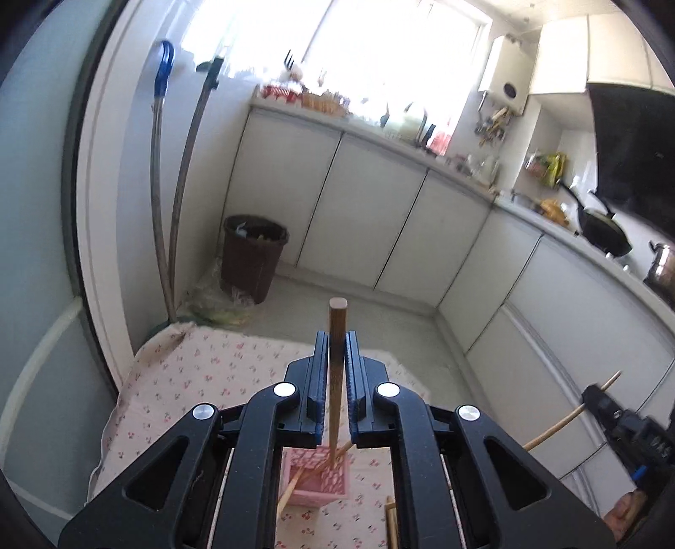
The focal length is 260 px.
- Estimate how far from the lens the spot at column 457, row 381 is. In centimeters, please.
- Roughly 102.1 centimeters.
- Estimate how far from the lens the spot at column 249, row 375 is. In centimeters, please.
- Roughly 43.2 centimeters.
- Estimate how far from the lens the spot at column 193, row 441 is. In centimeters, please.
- Roughly 5.3 centimeters.
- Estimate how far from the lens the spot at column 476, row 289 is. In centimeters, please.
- Roughly 111.1 centimeters.
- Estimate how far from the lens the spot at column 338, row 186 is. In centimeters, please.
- Roughly 106.0 centimeters.
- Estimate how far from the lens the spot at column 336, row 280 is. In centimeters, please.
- Roughly 129.1 centimeters.
